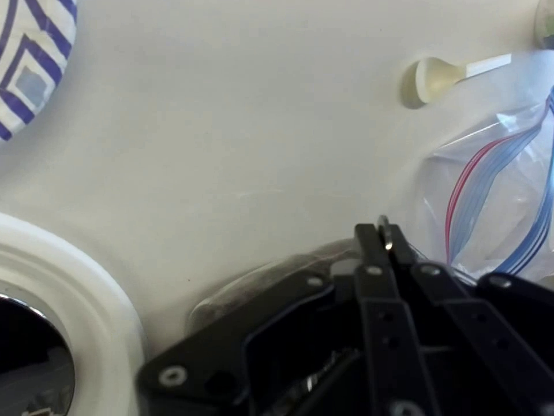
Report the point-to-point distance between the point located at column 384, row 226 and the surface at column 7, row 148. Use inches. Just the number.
7.0
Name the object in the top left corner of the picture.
A blue-and-white patterned plate
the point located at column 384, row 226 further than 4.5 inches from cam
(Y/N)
Y
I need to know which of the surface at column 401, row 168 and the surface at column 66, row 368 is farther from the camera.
surface at column 401, row 168
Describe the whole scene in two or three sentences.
A black gripper reaches in from the bottom over a white tabletop. A small cream-coloured scoop and a clear plastic zip bag lie on the right, and another clear plastic item is partly hidden behind the gripper. On the left are part of a blue-and-white patterned plate and a white round rim around a dark, shiny surface.
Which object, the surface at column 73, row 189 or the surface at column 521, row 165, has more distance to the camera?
surface at column 521, row 165
